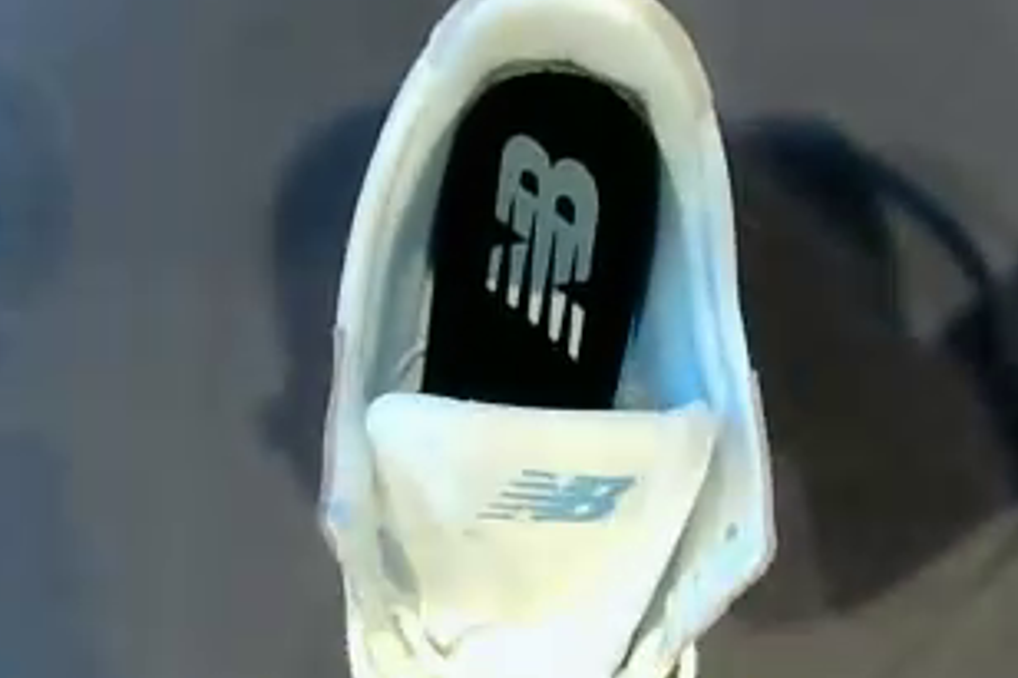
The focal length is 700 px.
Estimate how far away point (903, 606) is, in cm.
24.8
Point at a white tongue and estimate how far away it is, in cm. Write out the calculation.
Pixel: (537, 524)
Edge pixels: (390, 533), (674, 544)
Size in the image = sqrt((674 - 390)**2 + (544 - 533)**2) = 284 px
True size ~ 6.0 cm
Depth = focal length * true size / size in the image = 700 * 6.0 / 284 = 14.8 cm
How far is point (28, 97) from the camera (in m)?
0.222
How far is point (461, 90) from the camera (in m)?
0.133
